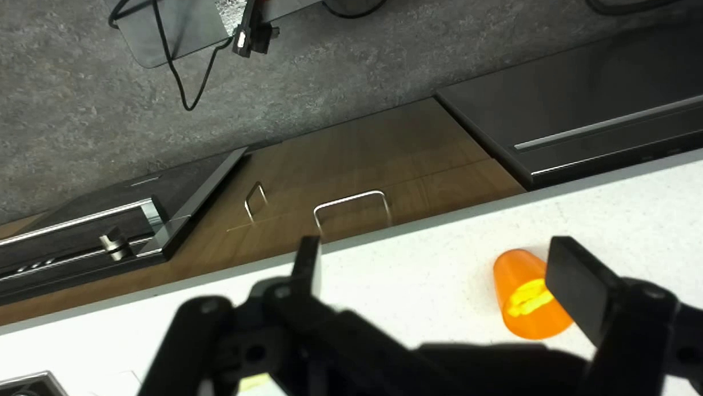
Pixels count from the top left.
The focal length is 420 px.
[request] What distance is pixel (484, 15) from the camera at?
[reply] 46.8 in
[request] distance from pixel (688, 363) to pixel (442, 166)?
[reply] 22.4 in
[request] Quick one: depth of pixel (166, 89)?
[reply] 52.2 in
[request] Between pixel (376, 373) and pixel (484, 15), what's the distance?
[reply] 50.9 in
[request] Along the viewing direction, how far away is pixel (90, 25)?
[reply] 49.5 in
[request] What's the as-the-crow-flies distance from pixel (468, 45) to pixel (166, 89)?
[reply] 37.0 in
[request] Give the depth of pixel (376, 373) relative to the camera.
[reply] 3.2 in
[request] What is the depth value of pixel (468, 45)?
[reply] 48.1 in
